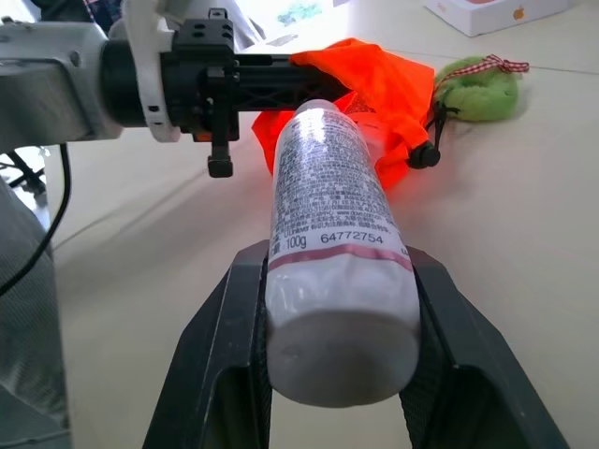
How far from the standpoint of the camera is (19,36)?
0.608ft

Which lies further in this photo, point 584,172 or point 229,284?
point 584,172

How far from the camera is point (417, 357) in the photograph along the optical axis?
0.209ft

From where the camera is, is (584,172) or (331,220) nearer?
(331,220)

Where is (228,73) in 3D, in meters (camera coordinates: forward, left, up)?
(0.199, 0.036, 0.081)

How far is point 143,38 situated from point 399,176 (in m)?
0.155

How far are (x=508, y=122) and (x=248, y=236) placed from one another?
194 mm

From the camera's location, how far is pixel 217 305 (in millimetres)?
66

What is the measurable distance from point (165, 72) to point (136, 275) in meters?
0.129

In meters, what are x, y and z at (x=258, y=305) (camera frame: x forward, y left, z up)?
(0.066, 0.007, -0.015)

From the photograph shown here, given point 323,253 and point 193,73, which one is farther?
point 193,73

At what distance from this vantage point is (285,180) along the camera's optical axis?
98 mm

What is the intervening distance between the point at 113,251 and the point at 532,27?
43.2cm

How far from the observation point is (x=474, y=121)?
26.3 cm

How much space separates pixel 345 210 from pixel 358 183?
0.047ft

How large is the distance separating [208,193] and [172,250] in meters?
0.062

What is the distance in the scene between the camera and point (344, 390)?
0.217ft

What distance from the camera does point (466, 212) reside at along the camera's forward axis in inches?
7.94

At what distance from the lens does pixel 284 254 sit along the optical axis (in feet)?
0.229

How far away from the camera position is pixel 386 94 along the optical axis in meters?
0.217

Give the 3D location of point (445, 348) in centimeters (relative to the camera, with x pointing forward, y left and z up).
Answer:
(5.7, -2.3, -1.9)
